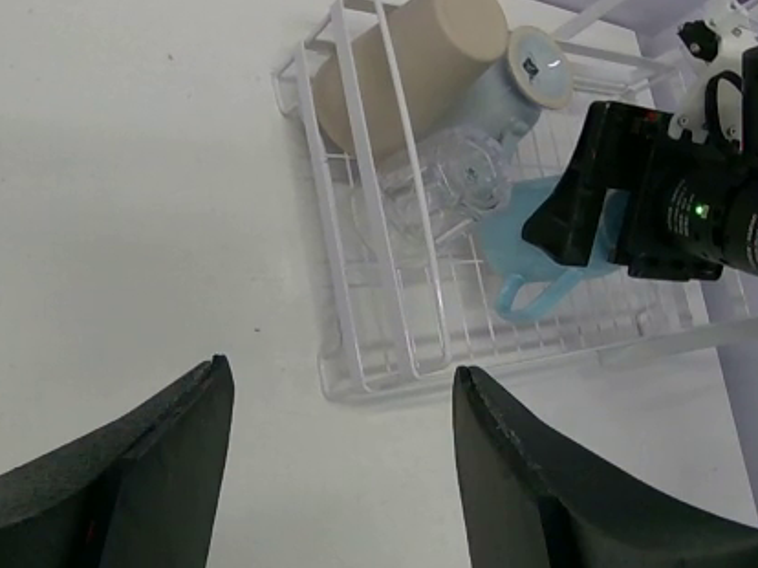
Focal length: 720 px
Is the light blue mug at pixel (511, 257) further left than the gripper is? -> No
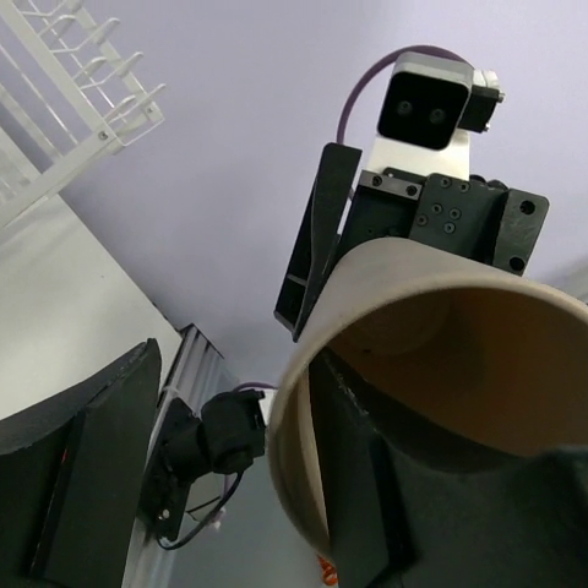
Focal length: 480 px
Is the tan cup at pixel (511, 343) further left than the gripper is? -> No
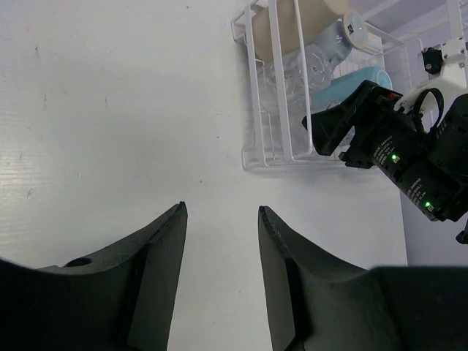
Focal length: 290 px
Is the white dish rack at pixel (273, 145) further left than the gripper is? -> No
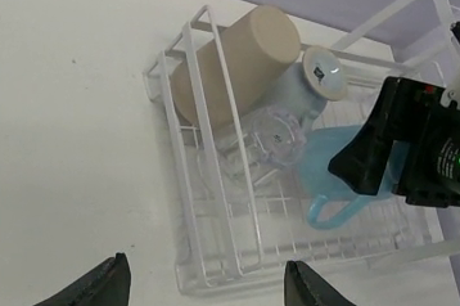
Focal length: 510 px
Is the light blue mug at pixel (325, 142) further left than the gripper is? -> No
